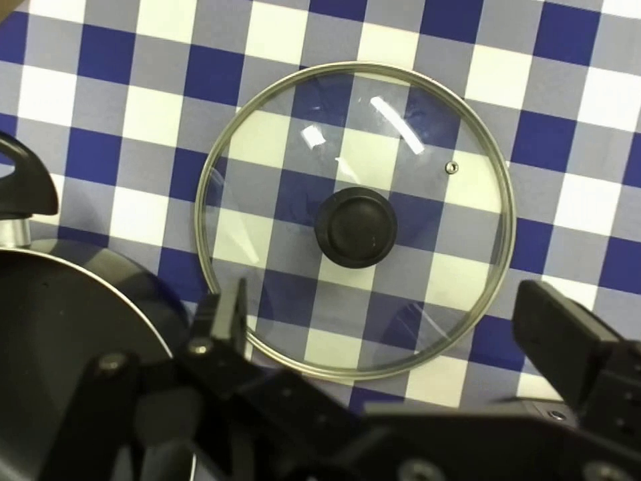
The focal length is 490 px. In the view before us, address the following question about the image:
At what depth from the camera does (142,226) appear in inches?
15.16

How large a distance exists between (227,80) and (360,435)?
0.342m

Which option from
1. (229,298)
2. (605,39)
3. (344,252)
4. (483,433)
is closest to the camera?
(483,433)

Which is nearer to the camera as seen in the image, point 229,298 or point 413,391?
point 229,298

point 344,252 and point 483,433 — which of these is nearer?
point 483,433

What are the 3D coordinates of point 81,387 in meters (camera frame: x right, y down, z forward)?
(-0.049, 0.030, 0.097)

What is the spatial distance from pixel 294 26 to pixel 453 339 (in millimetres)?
271

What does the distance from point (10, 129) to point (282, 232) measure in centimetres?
23.4

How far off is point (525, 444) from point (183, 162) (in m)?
0.339

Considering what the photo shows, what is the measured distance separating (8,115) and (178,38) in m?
0.151

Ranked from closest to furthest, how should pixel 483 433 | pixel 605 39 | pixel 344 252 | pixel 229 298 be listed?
pixel 483 433 < pixel 229 298 < pixel 344 252 < pixel 605 39

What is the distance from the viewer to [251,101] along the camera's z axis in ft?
1.218

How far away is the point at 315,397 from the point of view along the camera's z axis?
0.300 ft

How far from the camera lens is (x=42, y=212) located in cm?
28.7

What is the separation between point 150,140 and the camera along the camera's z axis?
14.95 inches

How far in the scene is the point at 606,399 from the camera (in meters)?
0.096

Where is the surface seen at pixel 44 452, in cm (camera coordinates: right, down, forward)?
(-23.5, 18.0, 40.1)

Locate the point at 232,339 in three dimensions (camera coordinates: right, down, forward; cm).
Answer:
(-2.2, 2.5, 12.4)

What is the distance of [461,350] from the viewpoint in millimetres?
395

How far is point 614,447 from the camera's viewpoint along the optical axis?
8.1 centimetres

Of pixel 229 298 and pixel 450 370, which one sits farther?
pixel 450 370

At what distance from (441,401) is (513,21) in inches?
11.63

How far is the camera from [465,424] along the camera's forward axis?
3.78 inches
